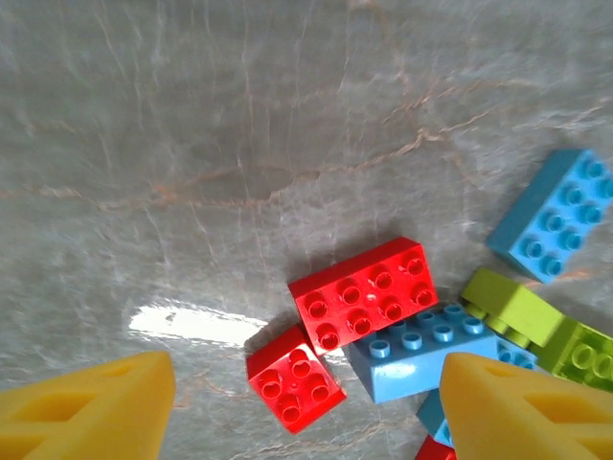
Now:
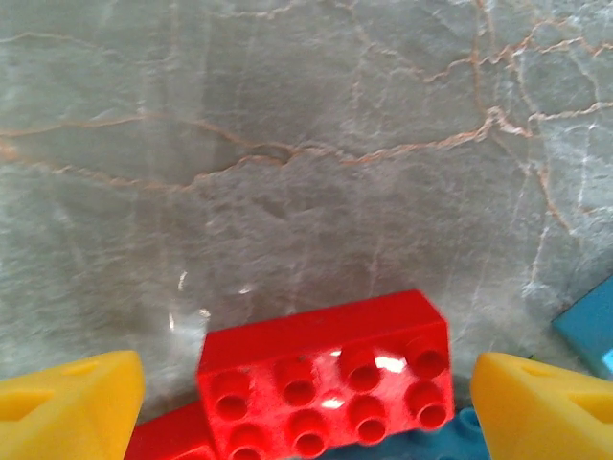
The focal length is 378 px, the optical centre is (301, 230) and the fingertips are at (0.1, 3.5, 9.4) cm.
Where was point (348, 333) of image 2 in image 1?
[371, 262]
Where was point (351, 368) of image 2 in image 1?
[377, 279]
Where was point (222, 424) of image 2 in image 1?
[313, 323]
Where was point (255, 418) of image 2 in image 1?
[329, 318]
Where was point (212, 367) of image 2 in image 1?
[301, 293]
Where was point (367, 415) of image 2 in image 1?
[390, 304]
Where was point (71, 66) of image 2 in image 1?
[202, 147]
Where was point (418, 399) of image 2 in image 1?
[415, 291]
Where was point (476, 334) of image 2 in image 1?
[442, 259]
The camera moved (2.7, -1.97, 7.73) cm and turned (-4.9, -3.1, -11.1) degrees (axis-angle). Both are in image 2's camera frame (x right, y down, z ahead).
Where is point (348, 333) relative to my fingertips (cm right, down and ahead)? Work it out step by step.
Match in image 1: (371, 262)
Lens distortion: small
Corrected for the turn = (371, 262) rotated by (4.9, 3.1, 11.1) degrees = (387, 245)
Parallax in y = 245 - 333 = -88 px
Pixels from centre = 245 - 230 = 15 px
Depth = (focal length · move down - pixels from centre · move ahead) / parallax = (378 · (-1.97) - 15 · 7.73) / (-88) = (-744.66 - 115.95) / (-88) = -860.61 / (-88) = 9.8 cm
Right of the camera = (x - centre x) · depth / focal length = (348 - 301) · 9.8 / 378 = 1.2 cm
Down from the camera = (y - centre y) · depth / focal length = (333 - 230) · 9.8 / 378 = 2.7 cm
Offset = (right, down, depth) - fingertips = (1.2, 2.7, 9.8) - (0.1, 3.5, 9.4) = (1.1, -0.8, 0.4) cm
Would closing now pinch that exact spot? maybe
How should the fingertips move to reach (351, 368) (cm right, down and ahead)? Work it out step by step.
Match in image 1: (377, 279)
Lens distortion: small
Corrected for the turn = (377, 279) rotated by (4.9, 3.1, 11.1) degrees = (390, 263)
Parallax in y = 263 - 368 = -105 px
Pixels from centre = 263 - 230 = 33 px
Depth = (focal length · move down - pixels from centre · move ahead) / parallax = (378 · (-1.97) - 33 · 7.73) / (-105) = (-744.66 - 255.09) / (-105) = -999.75 / (-105) = 9.5 cm
Right of the camera = (x - centre x) · depth / focal length = (351 - 301) · 9.5 / 378 = 1.3 cm
Down from the camera = (y - centre y) · depth / focal length = (368 - 230) · 9.5 / 378 = 3.5 cm
Offset = (right, down, depth) - fingertips = (1.3, 3.5, 9.5) - (0.1, 3.5, 9.4) = (1.2, 0.0, 0.1) cm
Would closing now pinch that exact spot? yes
